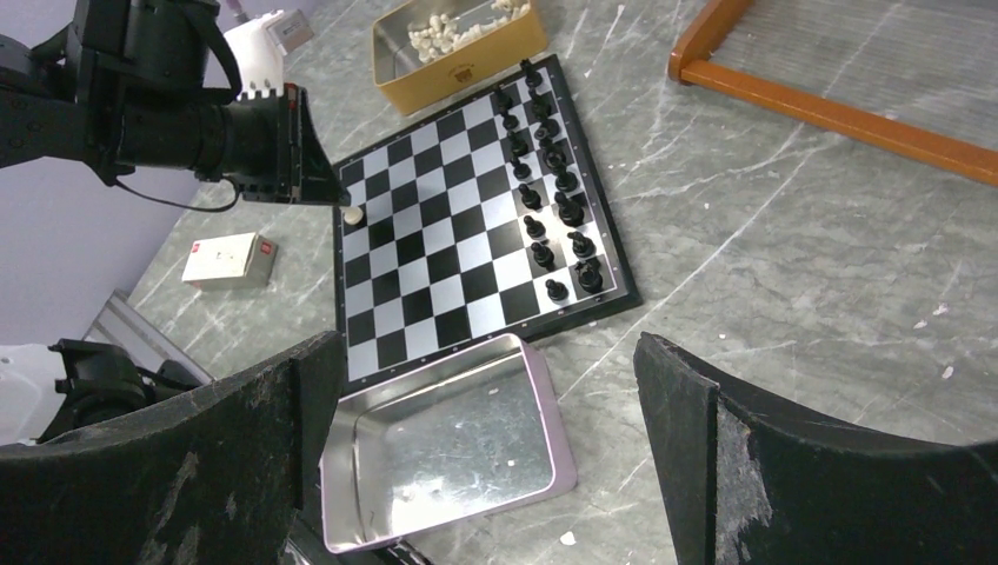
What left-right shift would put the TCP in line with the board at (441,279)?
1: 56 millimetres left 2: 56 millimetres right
1
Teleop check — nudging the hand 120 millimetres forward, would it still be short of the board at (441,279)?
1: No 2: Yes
2
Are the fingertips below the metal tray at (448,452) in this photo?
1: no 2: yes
1
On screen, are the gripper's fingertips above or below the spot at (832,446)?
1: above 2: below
1
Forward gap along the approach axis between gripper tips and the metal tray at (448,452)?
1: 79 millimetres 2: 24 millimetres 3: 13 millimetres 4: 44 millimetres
1
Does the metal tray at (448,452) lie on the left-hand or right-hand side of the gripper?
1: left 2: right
1
